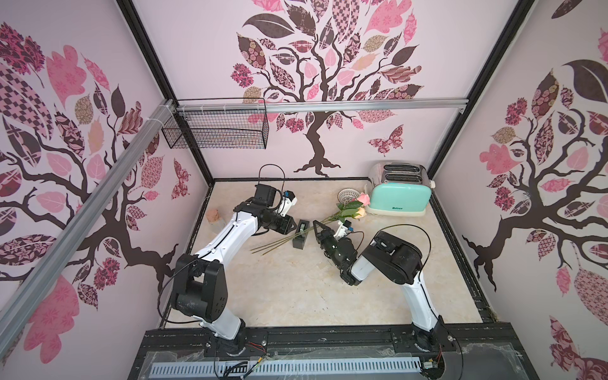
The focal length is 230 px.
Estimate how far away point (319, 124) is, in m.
1.044
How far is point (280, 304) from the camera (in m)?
0.833
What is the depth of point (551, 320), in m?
0.651
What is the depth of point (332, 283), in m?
0.884
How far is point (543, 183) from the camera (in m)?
0.662
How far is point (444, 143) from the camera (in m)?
1.094
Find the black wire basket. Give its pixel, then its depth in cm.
(222, 124), 95.7 cm
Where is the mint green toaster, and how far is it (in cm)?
(399, 189), 97.5 cm
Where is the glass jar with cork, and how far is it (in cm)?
(213, 216), 94.8 cm
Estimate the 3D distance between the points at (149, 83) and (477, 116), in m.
1.265
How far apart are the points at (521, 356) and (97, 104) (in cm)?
145.2
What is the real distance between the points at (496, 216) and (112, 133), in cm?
127.3
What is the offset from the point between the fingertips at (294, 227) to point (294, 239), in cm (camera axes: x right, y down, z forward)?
-0.6, 6.0, 7.6
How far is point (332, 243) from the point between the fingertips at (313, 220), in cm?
12.7
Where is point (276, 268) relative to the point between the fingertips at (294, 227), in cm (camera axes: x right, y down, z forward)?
-7.7, 17.2, 5.3
